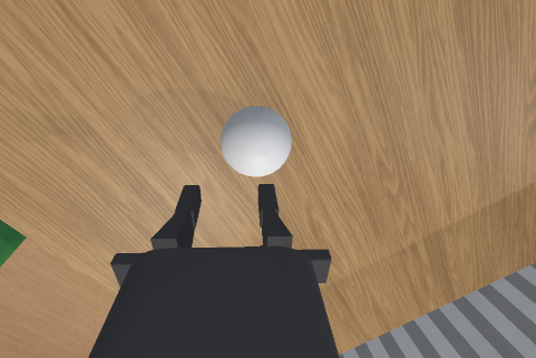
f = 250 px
How far is the ball near column 255, row 141 from my fingertips in centimetres? A rough figure will do.
4cm.
What's the spacing between the jaw tips and the surface at column 283, row 87 in centimetres? A rough figure will do.
10cm.
pointing line of jaws within 2.4cm of the surface at column 174, row 153
(Y/N)
N.
How far to the side of the end effector does the surface at column 448, row 49 lie in centimetres? A rough figure will do.
19cm to the right.
The surface at column 174, row 153 — how far ahead of the fingertips along the approach axis in centimetres? A rough figure will do.
7cm.
What's the depth of the surface at column 448, row 49 in this frame in centimetres? A rough figure will do.
22cm.
